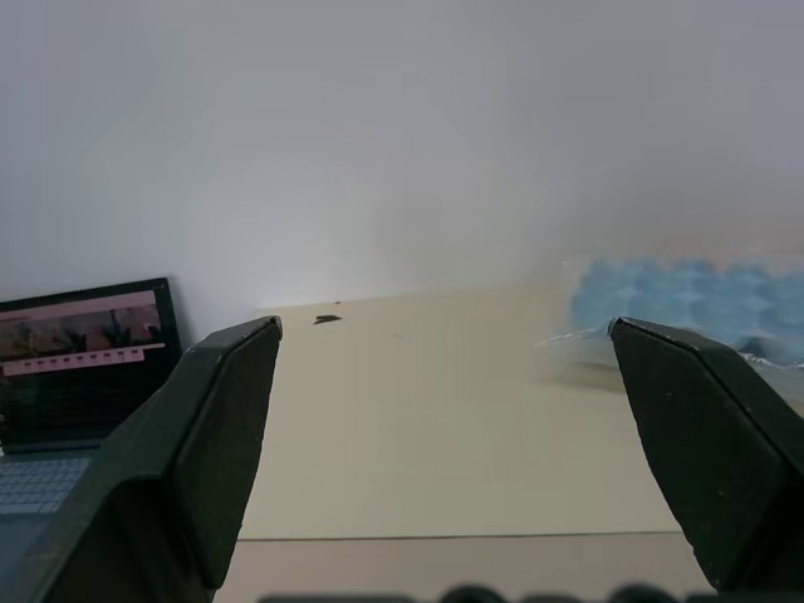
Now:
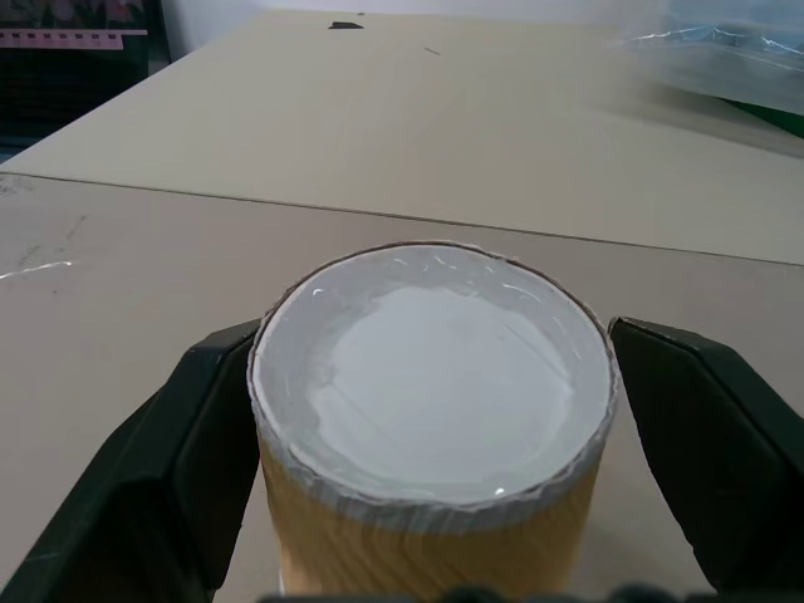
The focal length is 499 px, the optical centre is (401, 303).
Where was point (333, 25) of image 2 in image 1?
[317, 320]
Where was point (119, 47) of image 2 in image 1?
[141, 358]
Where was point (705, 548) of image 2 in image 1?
on the gripper
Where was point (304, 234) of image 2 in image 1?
[329, 573]
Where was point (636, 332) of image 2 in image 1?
on the gripper
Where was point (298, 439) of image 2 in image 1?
out of view
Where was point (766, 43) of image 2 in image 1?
hidden
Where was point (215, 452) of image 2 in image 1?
on the gripper
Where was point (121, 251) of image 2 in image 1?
out of view
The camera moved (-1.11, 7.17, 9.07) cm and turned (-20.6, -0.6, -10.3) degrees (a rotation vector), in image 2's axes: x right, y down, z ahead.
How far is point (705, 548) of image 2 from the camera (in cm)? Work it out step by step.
Match in image 1: it moves with the camera, so can't triangulate
Depth ≈ 6.8 cm
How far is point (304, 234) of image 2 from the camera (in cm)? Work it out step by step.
Match in image 1: (329, 573)
Lens distortion: small
Without the rotation = (329, 573) rotated by (20.6, 0.6, 10.3) degrees = (315, 358)
Disparity in y = 358 - 234 = 124 px
Pixels from centre = 358 - 303 = 55 px
Depth = (focal length × move down - pixels from centre × move ahead) / disparity = (499 × 7.17 - 55 × 9.07) / 124 = (3577.83 - 498.85) / 124 = 3078.98 / 124 = 24.8 cm
